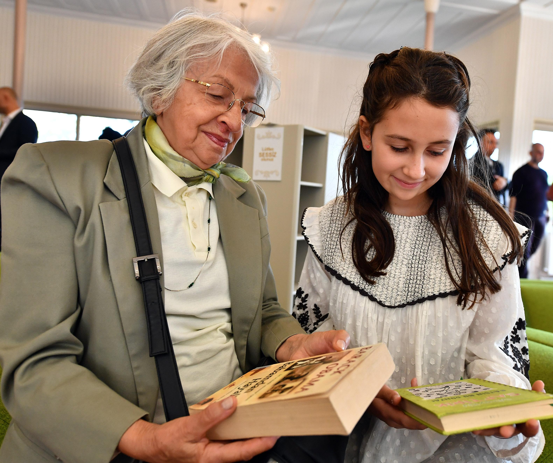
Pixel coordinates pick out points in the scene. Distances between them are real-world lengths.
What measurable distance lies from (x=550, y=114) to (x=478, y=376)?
6.58m

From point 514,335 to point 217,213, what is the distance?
88 cm

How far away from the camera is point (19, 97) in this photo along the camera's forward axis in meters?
5.36

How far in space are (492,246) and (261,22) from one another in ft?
21.8

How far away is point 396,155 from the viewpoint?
1.09m

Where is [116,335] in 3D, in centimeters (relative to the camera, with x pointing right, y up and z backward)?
(-35, -23, -94)

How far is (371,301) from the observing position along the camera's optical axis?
1.22 meters

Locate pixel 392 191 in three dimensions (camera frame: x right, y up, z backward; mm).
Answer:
(309, 107, -1156)

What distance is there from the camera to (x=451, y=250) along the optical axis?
121 centimetres

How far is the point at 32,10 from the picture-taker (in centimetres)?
678

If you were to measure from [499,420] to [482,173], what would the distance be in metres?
0.87

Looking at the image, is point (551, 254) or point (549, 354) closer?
point (549, 354)

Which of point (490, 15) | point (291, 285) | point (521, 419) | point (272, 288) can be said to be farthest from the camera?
point (490, 15)

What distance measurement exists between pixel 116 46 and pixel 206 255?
7.14 metres

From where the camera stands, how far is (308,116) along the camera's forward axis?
26.0ft

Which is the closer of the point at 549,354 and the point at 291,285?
the point at 549,354

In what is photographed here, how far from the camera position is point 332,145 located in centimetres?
379

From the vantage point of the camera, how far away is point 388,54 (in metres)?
1.23

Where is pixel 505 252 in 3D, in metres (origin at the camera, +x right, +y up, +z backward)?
(0.60, -0.06, -1.14)

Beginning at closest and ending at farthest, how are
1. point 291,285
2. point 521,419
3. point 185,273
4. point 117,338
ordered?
point 521,419
point 117,338
point 185,273
point 291,285

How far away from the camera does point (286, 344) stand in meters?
1.18

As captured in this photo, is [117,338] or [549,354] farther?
[549,354]

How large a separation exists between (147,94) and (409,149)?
0.71m
